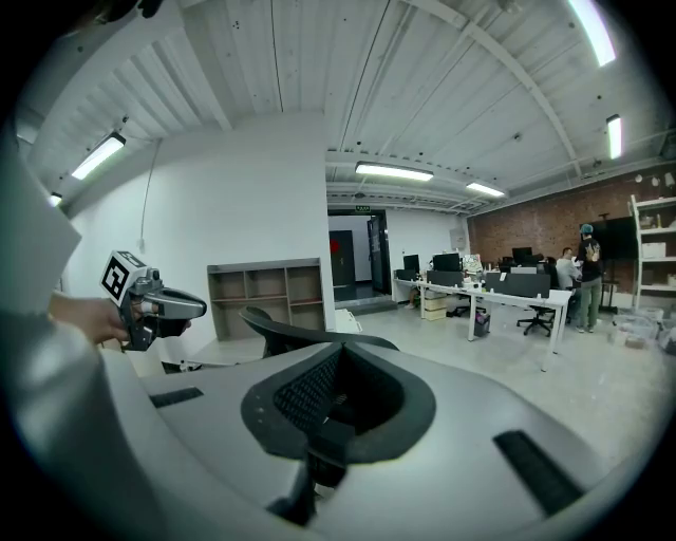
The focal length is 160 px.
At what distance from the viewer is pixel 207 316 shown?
45.46 inches

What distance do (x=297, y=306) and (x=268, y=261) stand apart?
441 millimetres

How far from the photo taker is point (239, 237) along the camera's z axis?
121.9 cm

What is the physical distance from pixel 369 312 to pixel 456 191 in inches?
155.09

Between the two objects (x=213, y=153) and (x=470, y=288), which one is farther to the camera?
(x=470, y=288)

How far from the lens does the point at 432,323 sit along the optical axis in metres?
2.81

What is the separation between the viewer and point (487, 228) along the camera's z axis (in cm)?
370.1

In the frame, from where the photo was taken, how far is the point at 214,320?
3.502ft

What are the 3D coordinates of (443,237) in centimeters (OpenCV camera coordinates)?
(335.0, -97.7, 464.6)

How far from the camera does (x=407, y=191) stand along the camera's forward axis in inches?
130.29

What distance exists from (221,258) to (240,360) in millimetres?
855

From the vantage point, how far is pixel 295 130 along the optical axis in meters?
1.30

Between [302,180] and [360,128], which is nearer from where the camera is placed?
[302,180]

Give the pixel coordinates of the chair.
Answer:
[306,338]

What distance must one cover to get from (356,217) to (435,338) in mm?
3736

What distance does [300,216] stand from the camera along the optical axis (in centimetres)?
130.3

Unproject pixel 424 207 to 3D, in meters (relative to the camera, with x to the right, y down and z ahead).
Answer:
(2.451, -1.743, 4.210)
